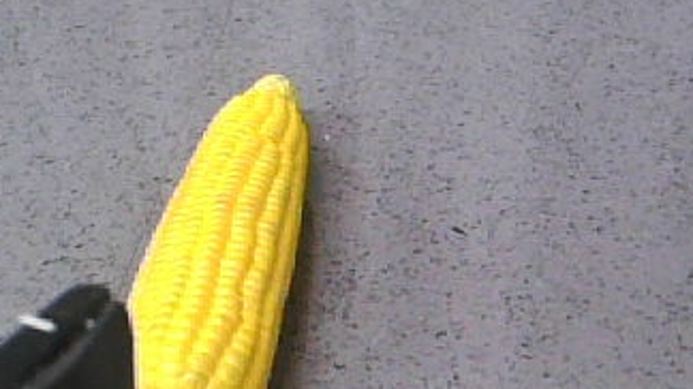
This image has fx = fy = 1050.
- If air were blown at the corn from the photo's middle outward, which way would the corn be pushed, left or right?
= left
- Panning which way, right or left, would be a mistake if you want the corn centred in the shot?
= right
